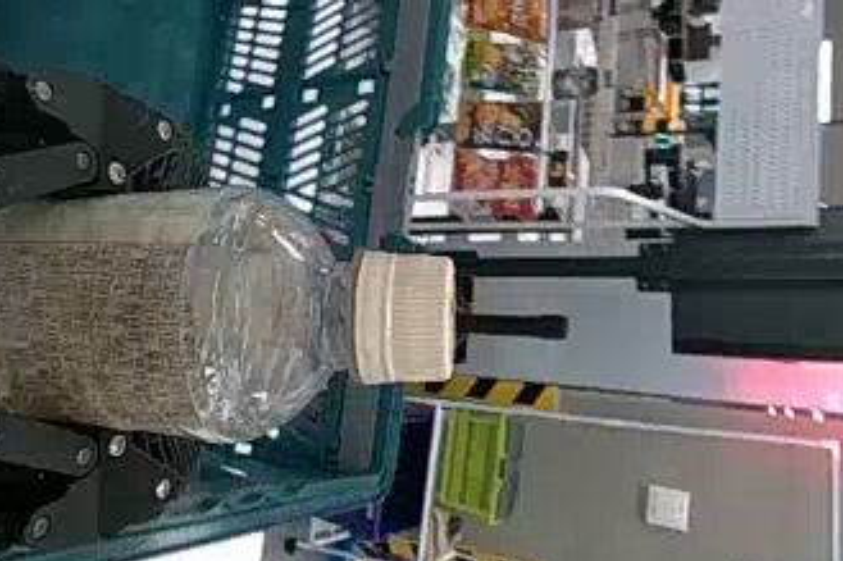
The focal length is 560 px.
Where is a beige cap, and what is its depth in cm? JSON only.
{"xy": [406, 306], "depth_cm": 13.6}
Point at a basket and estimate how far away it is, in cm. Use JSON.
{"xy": [275, 70], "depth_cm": 48.5}
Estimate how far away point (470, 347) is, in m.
2.258
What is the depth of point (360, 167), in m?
0.421
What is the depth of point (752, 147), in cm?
124.4
